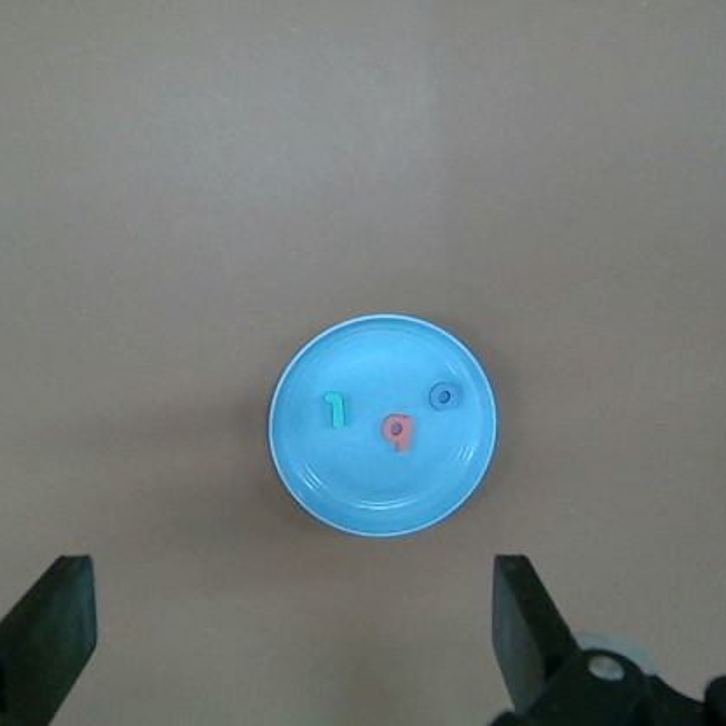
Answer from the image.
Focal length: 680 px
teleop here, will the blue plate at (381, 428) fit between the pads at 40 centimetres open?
Yep
